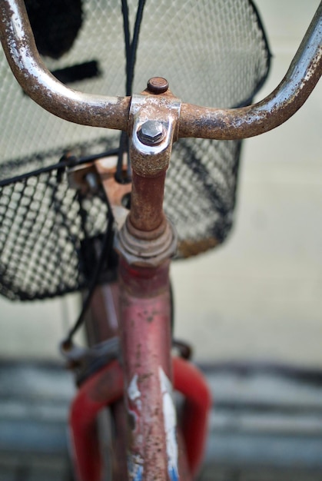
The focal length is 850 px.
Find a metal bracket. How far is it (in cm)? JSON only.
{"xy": [157, 140], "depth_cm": 54.8}
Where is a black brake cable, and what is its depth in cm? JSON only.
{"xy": [94, 277], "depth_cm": 75.3}
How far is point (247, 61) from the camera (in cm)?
73.7
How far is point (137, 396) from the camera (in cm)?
65.6
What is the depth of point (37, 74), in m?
0.575
